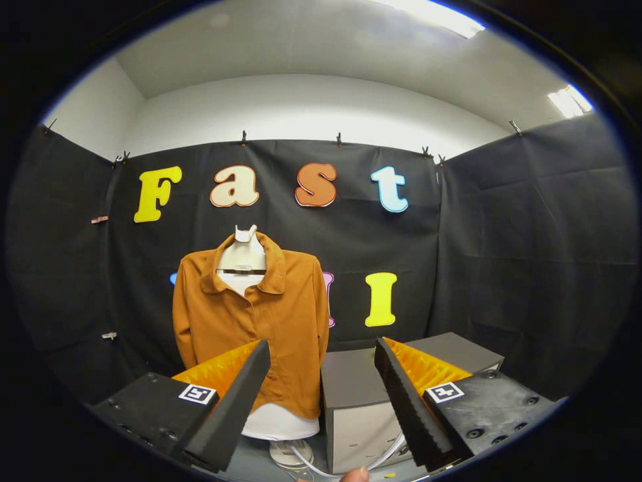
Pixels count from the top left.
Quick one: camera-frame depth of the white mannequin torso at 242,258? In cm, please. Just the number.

54.3

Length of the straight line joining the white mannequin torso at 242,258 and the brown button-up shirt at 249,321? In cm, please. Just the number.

18.9

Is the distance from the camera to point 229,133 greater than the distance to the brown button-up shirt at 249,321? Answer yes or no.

Yes.

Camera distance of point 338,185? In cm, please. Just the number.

102.6

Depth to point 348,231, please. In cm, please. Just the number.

103.1

